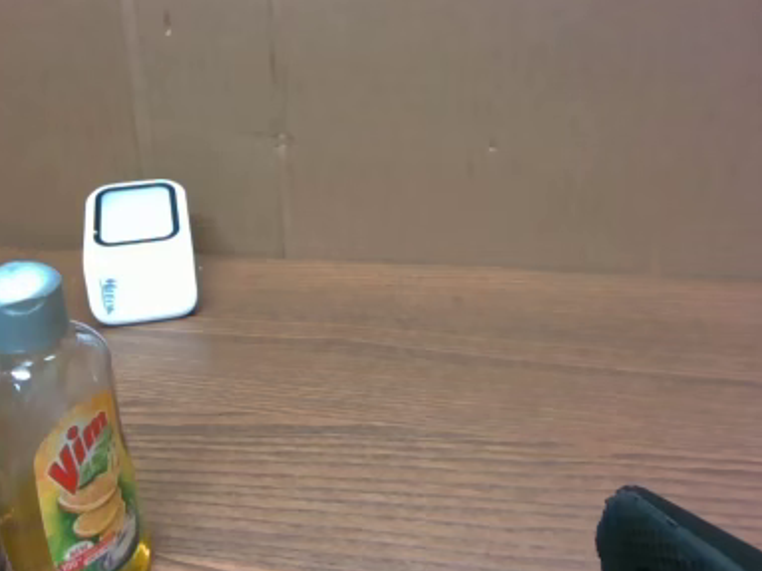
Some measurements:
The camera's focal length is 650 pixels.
Q1. How far is the yellow bottle from the end of the gripper fingers in cm? A rough figure will do.
A1. 18 cm in a straight line.

